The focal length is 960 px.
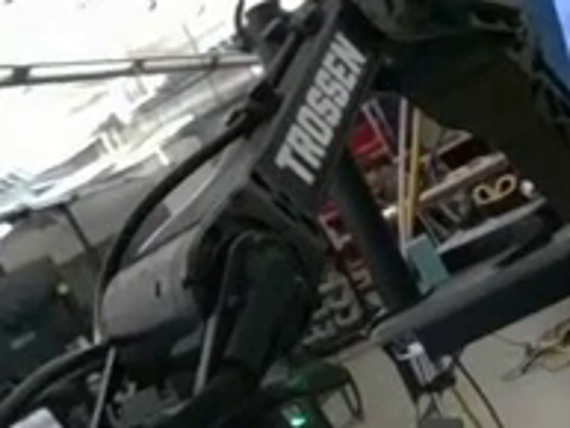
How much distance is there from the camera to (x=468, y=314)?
3.620 feet

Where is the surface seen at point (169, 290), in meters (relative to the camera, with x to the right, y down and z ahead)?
(-0.039, 0.028, 0.348)

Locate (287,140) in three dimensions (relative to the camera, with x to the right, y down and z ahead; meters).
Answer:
(0.003, -0.030, 0.400)

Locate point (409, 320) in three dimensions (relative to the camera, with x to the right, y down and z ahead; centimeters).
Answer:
(14.9, 12.6, 112.1)

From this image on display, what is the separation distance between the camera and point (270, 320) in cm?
34.0

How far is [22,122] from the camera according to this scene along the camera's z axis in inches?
201.78

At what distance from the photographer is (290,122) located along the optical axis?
0.407 meters

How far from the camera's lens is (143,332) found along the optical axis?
1.184 ft

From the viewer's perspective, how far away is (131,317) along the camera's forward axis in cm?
36.6

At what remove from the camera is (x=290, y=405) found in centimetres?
34.8

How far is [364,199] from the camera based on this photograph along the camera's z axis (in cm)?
109.6

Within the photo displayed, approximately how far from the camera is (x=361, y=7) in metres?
0.464
